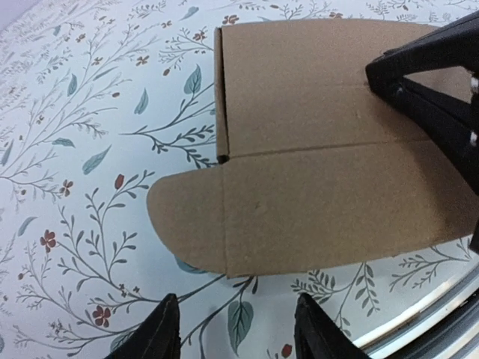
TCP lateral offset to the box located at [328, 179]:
37 millimetres right.
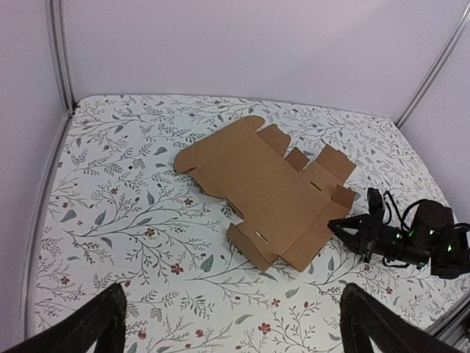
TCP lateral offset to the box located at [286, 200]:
105 millimetres right.
